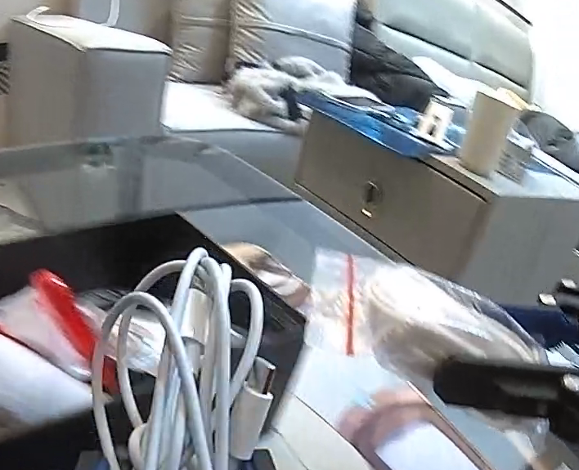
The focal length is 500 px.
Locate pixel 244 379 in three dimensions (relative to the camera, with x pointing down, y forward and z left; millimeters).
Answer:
(33, 111, 10)

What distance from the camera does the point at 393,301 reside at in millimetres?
178

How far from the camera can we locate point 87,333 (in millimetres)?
202

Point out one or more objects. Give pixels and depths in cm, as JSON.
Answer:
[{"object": "beige sofa", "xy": [208, 109], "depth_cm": 124.7}, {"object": "pale cup", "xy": [486, 129], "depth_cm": 77.6}, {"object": "low cabinet", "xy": [435, 203], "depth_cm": 81.6}]

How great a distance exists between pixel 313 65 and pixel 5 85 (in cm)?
97.6

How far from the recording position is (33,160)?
1.730 feet

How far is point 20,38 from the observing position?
1204 millimetres

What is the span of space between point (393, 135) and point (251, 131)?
42.3cm

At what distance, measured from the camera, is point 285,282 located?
0.40m

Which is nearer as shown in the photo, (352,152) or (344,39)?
(352,152)

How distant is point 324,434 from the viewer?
26.6 centimetres

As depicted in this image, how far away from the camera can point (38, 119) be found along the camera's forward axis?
1132 mm

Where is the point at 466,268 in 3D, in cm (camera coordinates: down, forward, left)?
(4.3, 78.6, -29.1)

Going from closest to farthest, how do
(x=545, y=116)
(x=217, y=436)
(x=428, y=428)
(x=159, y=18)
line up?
(x=217, y=436), (x=428, y=428), (x=159, y=18), (x=545, y=116)

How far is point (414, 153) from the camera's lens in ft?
2.69

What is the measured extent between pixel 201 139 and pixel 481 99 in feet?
1.98

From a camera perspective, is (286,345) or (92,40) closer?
(286,345)

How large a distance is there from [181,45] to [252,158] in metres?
0.55
